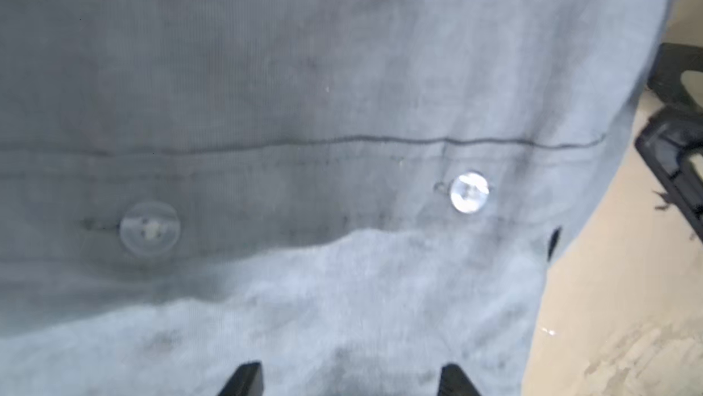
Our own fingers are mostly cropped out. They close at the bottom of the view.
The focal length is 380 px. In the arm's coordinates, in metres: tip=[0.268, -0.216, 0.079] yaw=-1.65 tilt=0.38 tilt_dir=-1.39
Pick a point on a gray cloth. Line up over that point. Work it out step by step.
Gray cloth: pixel (254, 31)
Spot straight below the gripper: (299, 281)
Error right in the picture ≈ -0.009 m
Error up in the picture ≈ 0.077 m
Picture right, in the arm's axes = (cos(yaw), sin(yaw)) = (cos(-1.65), sin(-1.65)) = (-0.079, -0.997)
Picture up, in the arm's axes = (-sin(yaw), cos(yaw)) = (0.997, -0.079)
Move = error right × picture right + error up × picture up = -0.009 × (-0.079, -0.997) + 0.077 × (0.997, -0.079) = (0.077, 0.003) m
Target = tip + move = (0.268, -0.216) + (0.077, 0.003) = (0.345, -0.213) m
Length of the move = √(0.077² + 0.003²) = 0.077 m
Already lined up (within 0.02 m)? 0.077 ≥ 0.02, so no
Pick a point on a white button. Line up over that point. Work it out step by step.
White button: pixel (470, 185)
Spot straight below the gripper: (299, 281)
Error right in the picture ≈ 0.055 m
Error up in the picture ≈ 0.030 m
Picture right, in the arm's axes = (cos(yaw), sin(yaw)) = (cos(-1.65), sin(-1.65)) = (-0.079, -0.997)
Picture up, in the arm's axes = (-sin(yaw), cos(yaw)) = (0.997, -0.079)
Move = error right × picture right + error up × picture up = 0.055 × (-0.079, -0.997) + 0.030 × (0.997, -0.079) = (0.026, -0.057) m
Target = tip + move = (0.268, -0.216) + (0.026, -0.057) = (0.294, -0.273) m
Length of the move = √(0.026² + (-0.057)²) = 0.063 m
Already lined up (within 0.02 m)? 0.063 ≥ 0.02, so no
